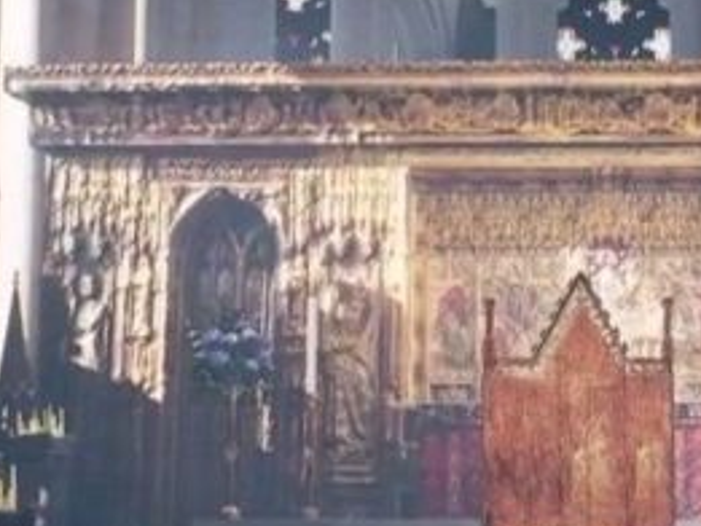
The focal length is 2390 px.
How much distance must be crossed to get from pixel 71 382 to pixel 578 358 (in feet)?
41.2

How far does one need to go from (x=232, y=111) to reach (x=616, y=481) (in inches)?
513

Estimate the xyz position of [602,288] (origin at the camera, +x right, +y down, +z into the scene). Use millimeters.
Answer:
(2599, 269, 24569)

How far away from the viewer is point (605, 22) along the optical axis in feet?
145

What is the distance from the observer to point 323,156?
2468 centimetres

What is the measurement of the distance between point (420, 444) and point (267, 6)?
494 inches

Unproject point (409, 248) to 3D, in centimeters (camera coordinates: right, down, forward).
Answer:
(61, -15, 2463)

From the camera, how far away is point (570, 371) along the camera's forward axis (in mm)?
12362

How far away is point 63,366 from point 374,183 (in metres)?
3.62

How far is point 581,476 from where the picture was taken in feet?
40.2

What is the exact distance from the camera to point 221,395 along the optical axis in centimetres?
2372

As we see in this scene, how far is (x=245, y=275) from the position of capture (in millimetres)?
25041

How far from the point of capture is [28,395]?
23615 mm

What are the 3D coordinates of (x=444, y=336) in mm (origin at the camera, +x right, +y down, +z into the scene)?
(966, 760, 24642)

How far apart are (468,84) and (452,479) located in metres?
4.01

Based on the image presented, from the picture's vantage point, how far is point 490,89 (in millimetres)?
24416

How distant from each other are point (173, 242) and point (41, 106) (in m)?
1.94

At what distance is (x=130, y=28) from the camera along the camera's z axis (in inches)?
1081
